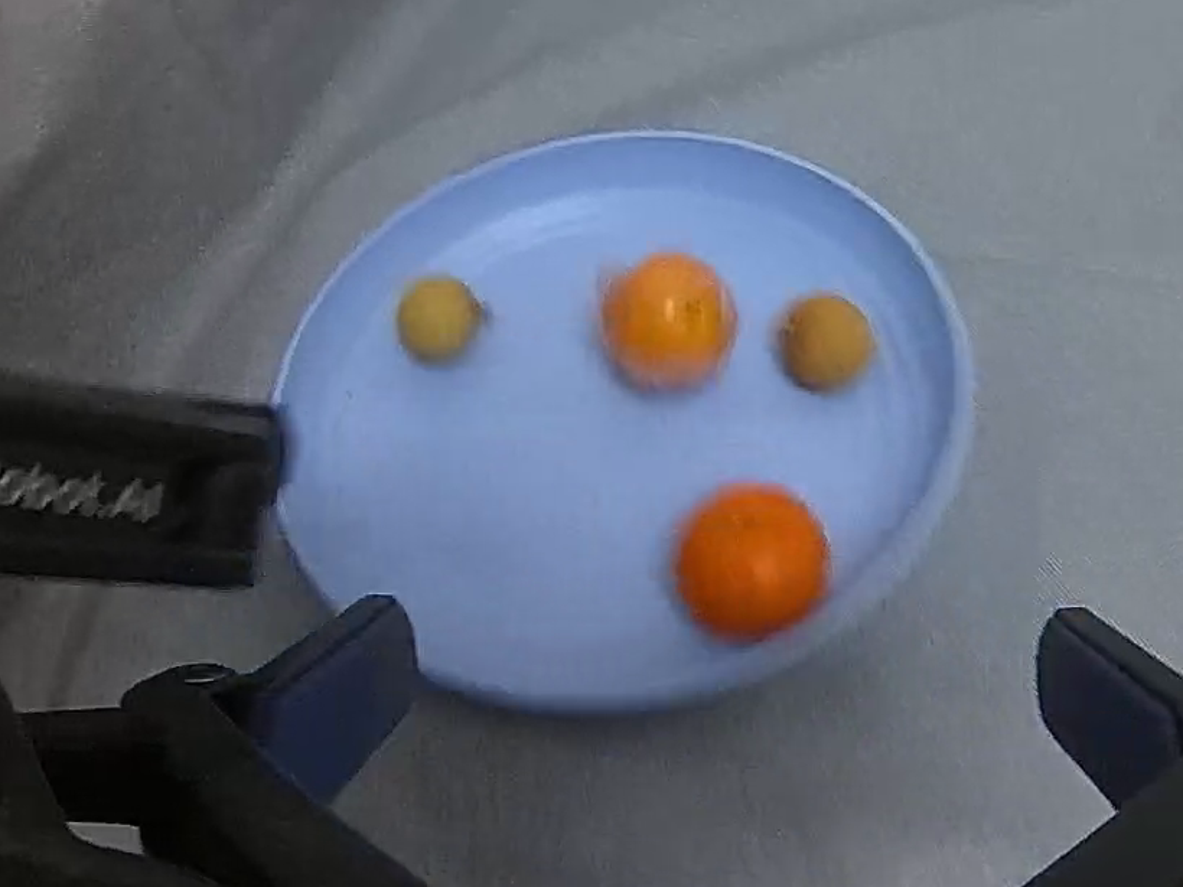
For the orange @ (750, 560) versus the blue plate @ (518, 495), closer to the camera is the orange.
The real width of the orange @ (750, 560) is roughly 4cm.
